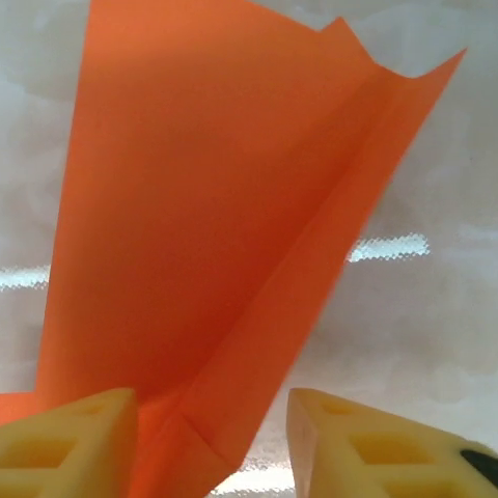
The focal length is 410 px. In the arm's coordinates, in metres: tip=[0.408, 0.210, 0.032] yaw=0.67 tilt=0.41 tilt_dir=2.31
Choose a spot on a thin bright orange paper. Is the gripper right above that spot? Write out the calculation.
Thin bright orange paper: at (242, 135)
Spot straight below the gripper: (214, 383)
Error right in the image ≈ 0.007 m
Error up in the image ≈ 0.066 m
Image right, in the arm's axes = (cos(yaw), sin(yaw)) = (cos(0.67), sin(0.67)) = (0.784, 0.621)
Image up, in the arm's axes = (-sin(yaw), cos(yaw)) = (-0.621, 0.784)
Move = error right × image right + error up × image up = 0.007 × (0.784, 0.621) + 0.066 × (-0.621, 0.784) = (-0.035, 0.056) m
Target = tip + move = (0.408, 0.210) + (-0.035, 0.056) = (0.373, 0.266) m
Length of the move = √((-0.035)² + 0.056²) = 0.066 m
Lined up (within 0.02 m)? 0.066 ≥ 0.02, so no
